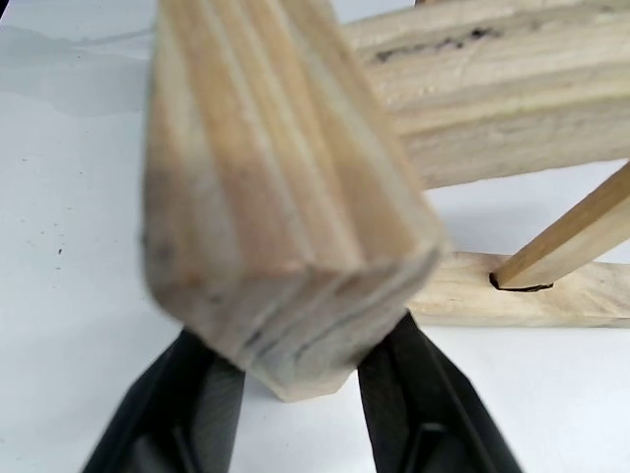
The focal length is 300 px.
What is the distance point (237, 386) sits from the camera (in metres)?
0.074

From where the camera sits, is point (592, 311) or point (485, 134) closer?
point (485, 134)

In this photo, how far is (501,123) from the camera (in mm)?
60

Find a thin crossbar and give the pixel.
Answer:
(566,243)

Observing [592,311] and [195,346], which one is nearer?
[195,346]

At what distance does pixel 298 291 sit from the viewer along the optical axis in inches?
1.94

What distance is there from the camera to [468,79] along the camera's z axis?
0.060 m

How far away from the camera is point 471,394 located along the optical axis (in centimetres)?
6.0

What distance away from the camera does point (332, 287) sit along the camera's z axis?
49 mm

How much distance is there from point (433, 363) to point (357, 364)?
2.4cm

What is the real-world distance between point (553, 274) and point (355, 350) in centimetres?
12.0

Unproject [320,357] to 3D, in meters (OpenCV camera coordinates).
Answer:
(0.001, 0.029, 0.070)

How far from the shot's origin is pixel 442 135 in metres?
0.061

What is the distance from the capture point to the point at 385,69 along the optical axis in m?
0.062

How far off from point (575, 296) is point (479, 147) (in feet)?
0.460

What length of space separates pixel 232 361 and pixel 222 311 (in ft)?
0.082

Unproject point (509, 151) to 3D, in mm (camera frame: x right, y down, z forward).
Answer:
(40, -17, 64)

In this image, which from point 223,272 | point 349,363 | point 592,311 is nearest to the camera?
point 223,272
